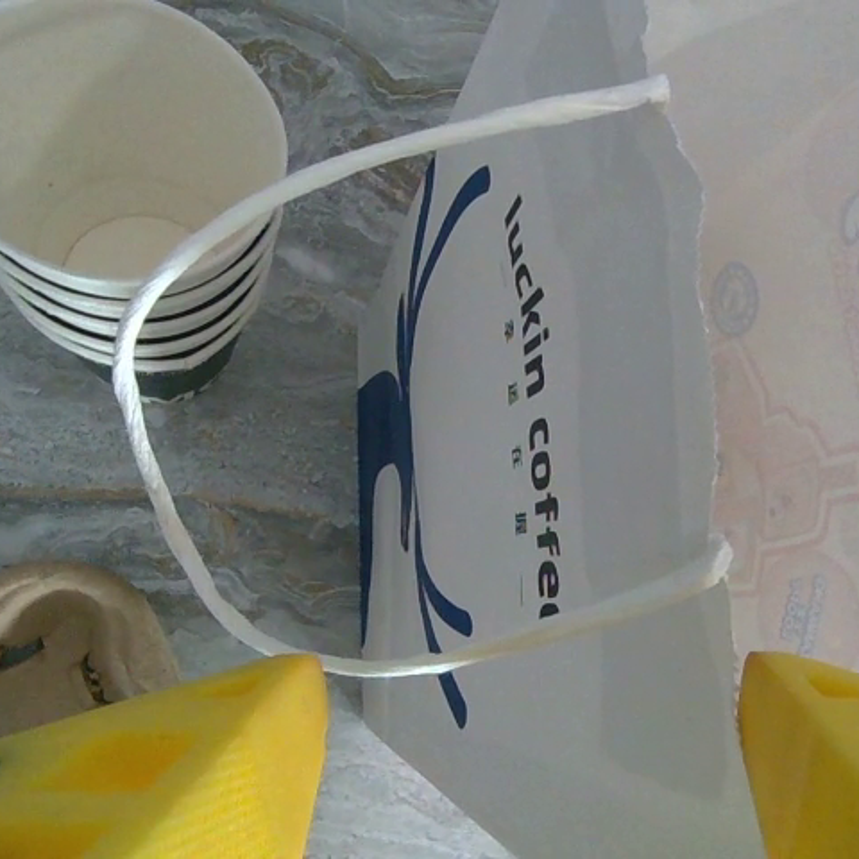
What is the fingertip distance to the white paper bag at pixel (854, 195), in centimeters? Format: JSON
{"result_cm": 18.8}

